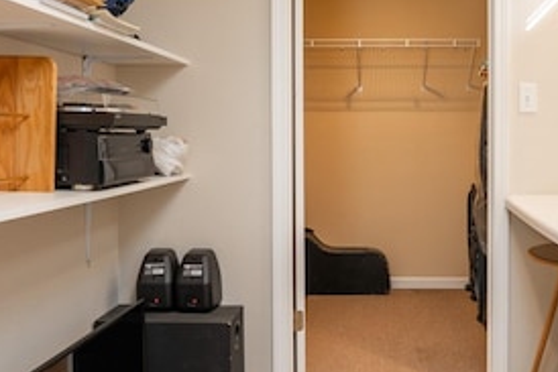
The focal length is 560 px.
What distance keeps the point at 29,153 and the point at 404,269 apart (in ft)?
9.25

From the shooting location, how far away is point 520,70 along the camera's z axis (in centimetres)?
201

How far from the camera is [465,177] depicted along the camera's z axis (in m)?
3.76

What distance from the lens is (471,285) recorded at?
3.53 metres

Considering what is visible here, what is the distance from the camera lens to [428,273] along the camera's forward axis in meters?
3.83

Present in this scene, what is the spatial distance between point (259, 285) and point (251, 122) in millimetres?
646

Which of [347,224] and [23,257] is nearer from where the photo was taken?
[23,257]

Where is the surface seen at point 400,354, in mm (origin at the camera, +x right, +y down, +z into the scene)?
(595, 796, 2674)

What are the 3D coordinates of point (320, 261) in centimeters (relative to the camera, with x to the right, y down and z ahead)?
(31, 49, 375)

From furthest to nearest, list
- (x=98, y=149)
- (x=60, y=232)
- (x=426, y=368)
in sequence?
(x=426, y=368) > (x=60, y=232) > (x=98, y=149)

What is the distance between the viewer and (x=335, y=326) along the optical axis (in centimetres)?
314

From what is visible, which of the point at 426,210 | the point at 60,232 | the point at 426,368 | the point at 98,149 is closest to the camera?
the point at 98,149

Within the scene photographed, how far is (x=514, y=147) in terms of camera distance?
2049 mm

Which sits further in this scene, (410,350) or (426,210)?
(426,210)

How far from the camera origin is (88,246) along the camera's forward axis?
7.06ft

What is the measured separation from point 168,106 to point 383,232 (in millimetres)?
2069

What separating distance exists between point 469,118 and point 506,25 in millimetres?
1773

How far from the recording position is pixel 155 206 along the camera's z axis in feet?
7.71

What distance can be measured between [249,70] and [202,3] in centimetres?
32

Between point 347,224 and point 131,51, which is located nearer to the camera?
point 131,51

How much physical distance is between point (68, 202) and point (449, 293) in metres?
2.84

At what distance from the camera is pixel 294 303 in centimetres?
237

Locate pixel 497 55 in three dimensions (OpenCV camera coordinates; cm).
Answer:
(85, -51, 202)
